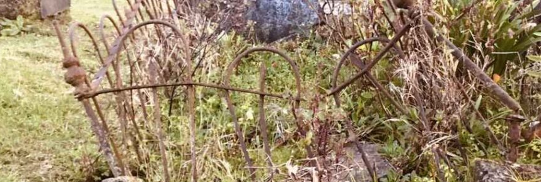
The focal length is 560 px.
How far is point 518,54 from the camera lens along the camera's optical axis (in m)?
3.09

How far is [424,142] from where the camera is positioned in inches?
88.0

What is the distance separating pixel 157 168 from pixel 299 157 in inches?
25.3

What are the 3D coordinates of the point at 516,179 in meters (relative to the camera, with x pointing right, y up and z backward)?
(0.84, -0.30, -1.92)

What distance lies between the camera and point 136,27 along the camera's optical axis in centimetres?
201

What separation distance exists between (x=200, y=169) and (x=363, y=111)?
1114 mm

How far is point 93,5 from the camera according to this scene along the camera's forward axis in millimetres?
7684

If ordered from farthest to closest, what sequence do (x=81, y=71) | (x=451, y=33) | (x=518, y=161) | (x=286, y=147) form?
(x=451, y=33), (x=286, y=147), (x=518, y=161), (x=81, y=71)

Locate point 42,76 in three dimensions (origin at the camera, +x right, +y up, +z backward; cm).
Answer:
(-156, 10, -383)

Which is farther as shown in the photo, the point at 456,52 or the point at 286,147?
the point at 286,147

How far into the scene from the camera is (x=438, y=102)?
2234mm

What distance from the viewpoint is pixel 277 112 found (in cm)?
285

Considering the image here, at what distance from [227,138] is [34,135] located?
98cm

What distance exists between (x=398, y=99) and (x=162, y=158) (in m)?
1.30

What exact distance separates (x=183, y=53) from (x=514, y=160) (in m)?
1.86

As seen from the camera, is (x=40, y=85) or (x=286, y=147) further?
(x=40, y=85)

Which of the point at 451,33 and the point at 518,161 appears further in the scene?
the point at 451,33

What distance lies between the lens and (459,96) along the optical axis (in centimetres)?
231

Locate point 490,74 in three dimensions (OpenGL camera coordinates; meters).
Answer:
(1.24, 0.09, -3.16)

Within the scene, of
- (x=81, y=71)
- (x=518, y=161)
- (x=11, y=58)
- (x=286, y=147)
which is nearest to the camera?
(x=81, y=71)

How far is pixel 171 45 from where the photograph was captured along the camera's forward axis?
10.4 feet

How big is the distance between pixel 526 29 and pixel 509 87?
34cm

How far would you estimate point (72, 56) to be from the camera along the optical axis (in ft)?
6.26
